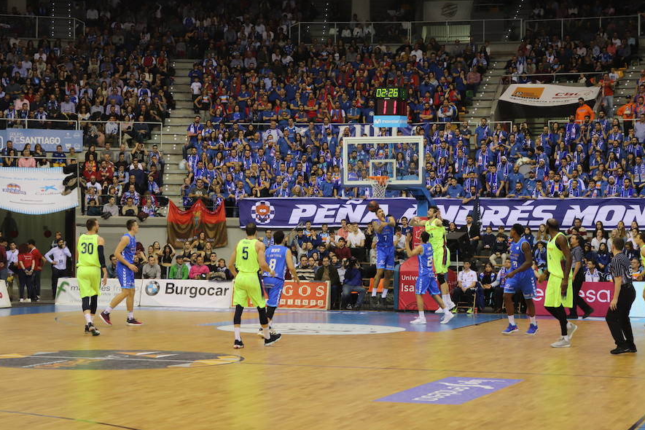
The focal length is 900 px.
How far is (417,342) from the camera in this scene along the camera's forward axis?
15338 mm

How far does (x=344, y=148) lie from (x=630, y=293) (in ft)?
37.9

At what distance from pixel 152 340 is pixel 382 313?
847 centimetres

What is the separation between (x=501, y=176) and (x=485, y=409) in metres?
18.4

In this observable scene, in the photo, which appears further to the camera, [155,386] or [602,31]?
[602,31]

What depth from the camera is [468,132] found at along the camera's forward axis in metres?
29.1

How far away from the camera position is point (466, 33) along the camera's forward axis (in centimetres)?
3588

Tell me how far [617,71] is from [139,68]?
17678mm

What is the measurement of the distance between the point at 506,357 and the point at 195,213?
17.1 metres

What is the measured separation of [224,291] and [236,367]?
13.2 metres

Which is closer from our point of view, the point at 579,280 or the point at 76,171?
the point at 579,280

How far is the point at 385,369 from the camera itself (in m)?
11.8

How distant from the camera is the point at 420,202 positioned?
24.0 metres

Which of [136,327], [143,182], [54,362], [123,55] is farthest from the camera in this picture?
[123,55]

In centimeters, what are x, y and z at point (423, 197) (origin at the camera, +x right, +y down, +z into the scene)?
(268, -45, 2392)

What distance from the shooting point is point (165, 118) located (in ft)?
111

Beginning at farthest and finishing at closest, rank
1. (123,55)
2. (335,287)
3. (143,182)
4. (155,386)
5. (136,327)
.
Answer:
1. (123,55)
2. (143,182)
3. (335,287)
4. (136,327)
5. (155,386)

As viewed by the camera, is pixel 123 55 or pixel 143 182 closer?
pixel 143 182

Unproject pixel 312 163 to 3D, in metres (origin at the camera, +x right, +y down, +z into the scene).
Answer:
(-0.33, -1.68, 29.60)

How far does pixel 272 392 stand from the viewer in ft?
32.7

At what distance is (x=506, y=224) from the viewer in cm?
2577

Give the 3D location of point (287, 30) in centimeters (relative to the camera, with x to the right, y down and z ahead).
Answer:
(-148, -780, 3820)

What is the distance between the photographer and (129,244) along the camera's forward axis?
1764 centimetres
